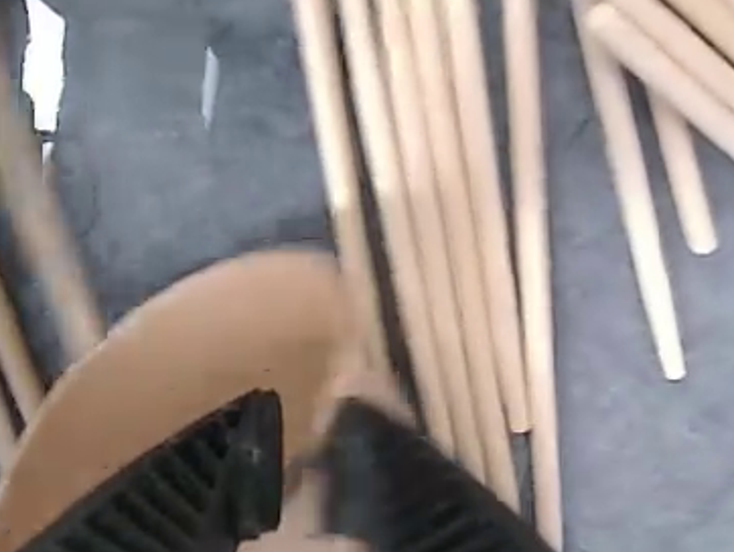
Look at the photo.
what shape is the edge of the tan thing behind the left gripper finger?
curved and rounded
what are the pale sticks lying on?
a dark grey surface
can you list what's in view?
wooden sticks, a rounded tan object, black gripper fingers, a grey surface
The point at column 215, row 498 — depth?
109 millimetres
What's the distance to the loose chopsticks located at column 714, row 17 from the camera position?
158 millimetres
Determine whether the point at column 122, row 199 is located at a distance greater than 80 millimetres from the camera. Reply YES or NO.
YES
